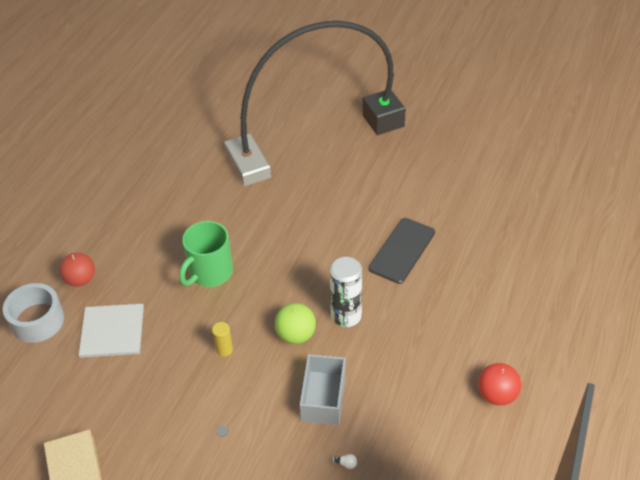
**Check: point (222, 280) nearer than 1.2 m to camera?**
nope

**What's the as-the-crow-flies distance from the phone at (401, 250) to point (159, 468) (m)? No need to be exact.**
0.6 m

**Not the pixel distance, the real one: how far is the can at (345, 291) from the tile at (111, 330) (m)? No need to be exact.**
0.4 m

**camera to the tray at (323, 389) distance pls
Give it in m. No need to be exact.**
1.5 m

